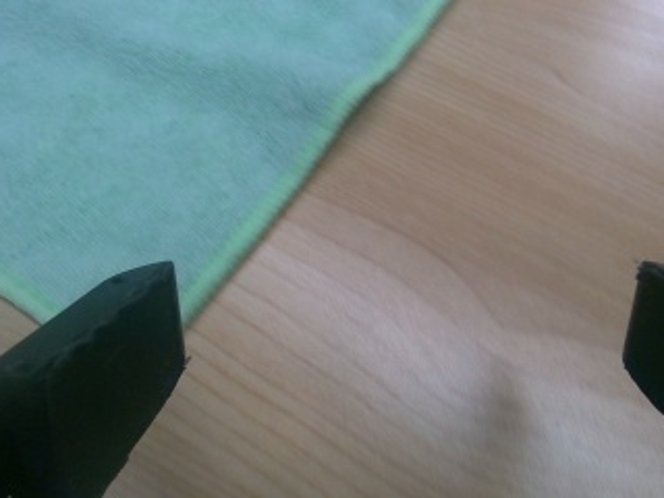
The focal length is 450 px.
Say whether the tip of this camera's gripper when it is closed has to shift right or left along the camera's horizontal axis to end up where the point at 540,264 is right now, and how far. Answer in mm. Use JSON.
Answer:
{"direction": "right", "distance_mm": 51}

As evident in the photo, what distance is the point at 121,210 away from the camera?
6.17 inches

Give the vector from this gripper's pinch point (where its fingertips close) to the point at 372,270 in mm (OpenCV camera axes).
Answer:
(-3, 0, 32)

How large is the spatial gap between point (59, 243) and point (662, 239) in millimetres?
199

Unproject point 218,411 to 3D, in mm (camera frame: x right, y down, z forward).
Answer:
(-31, 45, 128)

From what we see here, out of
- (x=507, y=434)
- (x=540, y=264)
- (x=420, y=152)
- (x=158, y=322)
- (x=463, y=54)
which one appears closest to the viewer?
(x=158, y=322)

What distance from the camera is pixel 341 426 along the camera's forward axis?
0.12 m

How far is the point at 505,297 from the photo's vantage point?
0.450 feet

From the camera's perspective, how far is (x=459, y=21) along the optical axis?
7.53 inches

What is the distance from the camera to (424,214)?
0.15 meters

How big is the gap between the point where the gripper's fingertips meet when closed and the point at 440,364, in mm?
36

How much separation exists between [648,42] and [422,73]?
0.10 metres

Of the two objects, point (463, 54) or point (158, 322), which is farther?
point (463, 54)

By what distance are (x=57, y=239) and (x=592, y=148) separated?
189mm

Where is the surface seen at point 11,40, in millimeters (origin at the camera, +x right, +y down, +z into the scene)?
(-132, -86, 195)

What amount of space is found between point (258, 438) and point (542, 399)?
8.0cm

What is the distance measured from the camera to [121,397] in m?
0.07

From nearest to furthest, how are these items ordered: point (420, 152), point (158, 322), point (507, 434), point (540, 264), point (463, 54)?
point (158, 322), point (507, 434), point (540, 264), point (420, 152), point (463, 54)

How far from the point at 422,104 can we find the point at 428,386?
0.10m

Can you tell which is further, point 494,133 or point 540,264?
point 494,133

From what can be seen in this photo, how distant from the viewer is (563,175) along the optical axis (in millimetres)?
155

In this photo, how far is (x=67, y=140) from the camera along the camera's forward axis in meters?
0.17

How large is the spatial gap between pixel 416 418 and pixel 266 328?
0.05 meters

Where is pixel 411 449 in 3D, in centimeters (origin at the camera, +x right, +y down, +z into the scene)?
(2.2, 5.4, 12.1)

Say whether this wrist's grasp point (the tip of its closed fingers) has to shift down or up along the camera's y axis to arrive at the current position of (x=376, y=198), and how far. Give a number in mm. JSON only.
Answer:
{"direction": "up", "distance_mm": 24}

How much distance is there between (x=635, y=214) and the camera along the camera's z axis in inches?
5.79

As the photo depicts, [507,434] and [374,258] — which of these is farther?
[374,258]
